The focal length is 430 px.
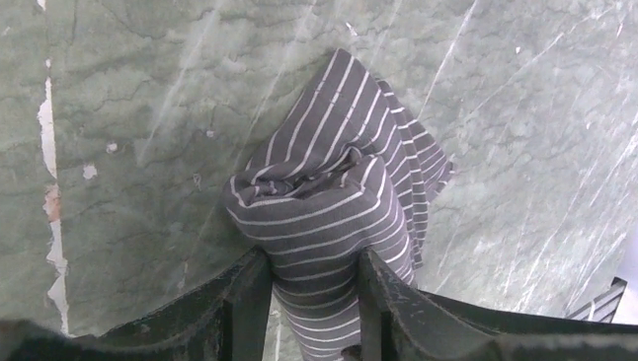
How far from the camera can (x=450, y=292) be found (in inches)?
10.51

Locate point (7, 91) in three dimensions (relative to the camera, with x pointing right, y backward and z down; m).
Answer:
(-0.073, -0.103, -0.021)

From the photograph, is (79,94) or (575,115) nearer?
(79,94)

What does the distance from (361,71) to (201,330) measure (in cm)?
11.6

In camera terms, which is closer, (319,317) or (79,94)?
(79,94)

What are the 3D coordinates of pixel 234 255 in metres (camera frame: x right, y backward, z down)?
(-0.031, -0.157, 0.028)

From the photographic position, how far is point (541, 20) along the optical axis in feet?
0.75

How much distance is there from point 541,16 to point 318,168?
16.6 centimetres

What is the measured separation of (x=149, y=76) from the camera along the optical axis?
0.12 m

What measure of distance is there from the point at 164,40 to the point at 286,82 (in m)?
0.04

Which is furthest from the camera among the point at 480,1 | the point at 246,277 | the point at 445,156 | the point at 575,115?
the point at 575,115

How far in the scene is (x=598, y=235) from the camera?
16.60 inches

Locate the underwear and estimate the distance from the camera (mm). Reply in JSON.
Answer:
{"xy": [334, 209], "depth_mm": 136}

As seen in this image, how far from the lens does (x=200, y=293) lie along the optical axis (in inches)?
3.84

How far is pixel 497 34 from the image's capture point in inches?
8.28

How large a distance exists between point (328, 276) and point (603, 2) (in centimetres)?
25.8

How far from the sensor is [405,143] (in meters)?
0.18

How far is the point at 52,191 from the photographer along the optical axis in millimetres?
115
